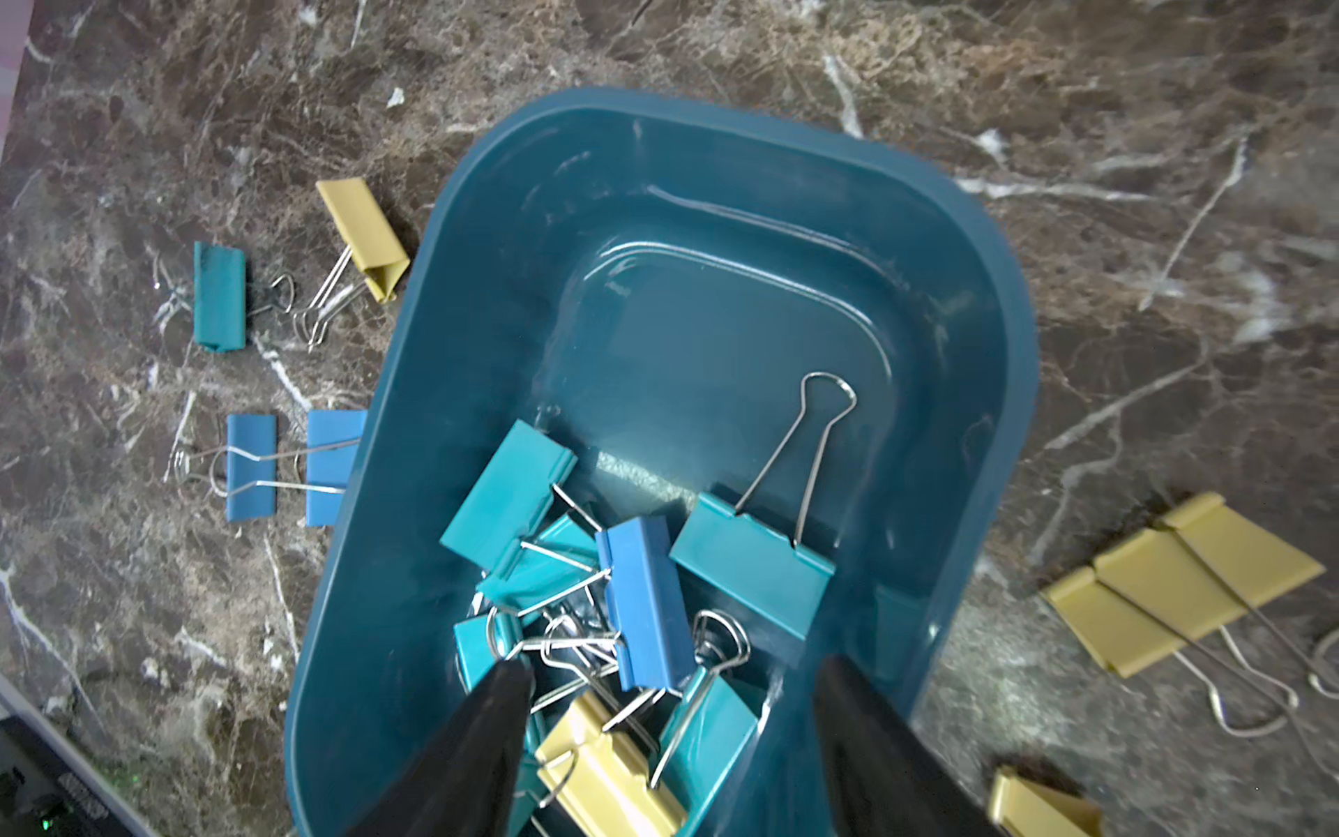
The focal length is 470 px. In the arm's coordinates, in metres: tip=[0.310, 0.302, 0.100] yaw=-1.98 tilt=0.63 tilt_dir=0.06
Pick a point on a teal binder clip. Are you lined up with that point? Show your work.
Teal binder clip: pixel (760, 565)
Spot straight below the gripper: (727, 600)
Error right in the picture ~ 0.011 m
Error up in the picture ~ 0.010 m
Picture right, in the arm's axes = (cos(yaw), sin(yaw)) = (cos(-1.98), sin(-1.98)) = (-0.398, -0.917)
Picture up, in the arm's axes = (-sin(yaw), cos(yaw)) = (0.917, -0.398)
Move = error right * picture right + error up * picture up = 0.011 * (-0.398, -0.917) + 0.010 * (0.917, -0.398) = (0.005, -0.014) m
Target = tip + move = (0.310, 0.302) + (0.005, -0.014) = (0.315, 0.288) m
Distance to move = sqrt(0.005**2 + (-0.014)**2) = 0.015 m
Lined up (within 0.02 m)? 0.015 < 0.02, so yes
